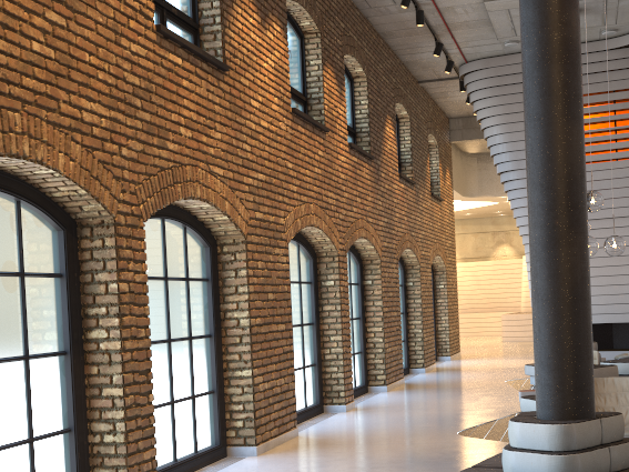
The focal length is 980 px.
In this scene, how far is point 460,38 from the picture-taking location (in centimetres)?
1790

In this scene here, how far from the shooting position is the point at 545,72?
20.7ft

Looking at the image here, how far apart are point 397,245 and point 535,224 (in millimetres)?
11553

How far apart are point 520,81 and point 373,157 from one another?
4.63 meters

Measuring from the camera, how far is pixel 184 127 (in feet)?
28.6

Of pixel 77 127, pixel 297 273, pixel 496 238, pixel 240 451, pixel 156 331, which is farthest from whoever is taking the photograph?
pixel 496 238

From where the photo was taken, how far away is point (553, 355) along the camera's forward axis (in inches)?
244

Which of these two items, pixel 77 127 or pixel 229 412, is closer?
pixel 77 127

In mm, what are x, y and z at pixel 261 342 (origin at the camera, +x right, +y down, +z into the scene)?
(-563, 1128, 10290)

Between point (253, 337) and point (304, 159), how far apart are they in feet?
10.0

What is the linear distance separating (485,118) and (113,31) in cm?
1317

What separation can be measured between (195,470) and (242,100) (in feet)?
12.4

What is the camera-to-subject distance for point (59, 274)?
7123 mm

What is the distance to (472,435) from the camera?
10.6 meters

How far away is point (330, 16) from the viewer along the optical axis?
1402 cm

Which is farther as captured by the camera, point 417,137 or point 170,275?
point 417,137

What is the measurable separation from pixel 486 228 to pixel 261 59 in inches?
1180

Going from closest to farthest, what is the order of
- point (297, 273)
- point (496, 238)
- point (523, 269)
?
point (297, 273)
point (523, 269)
point (496, 238)

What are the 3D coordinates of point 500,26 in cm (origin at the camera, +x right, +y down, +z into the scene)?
(311, -347, 1672)

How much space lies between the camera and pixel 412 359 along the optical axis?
2008cm

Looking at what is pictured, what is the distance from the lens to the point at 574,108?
20.7 ft

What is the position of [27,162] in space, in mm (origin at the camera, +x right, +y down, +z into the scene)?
(-1817, -457, 6257)

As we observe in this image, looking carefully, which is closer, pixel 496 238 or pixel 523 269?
pixel 523 269
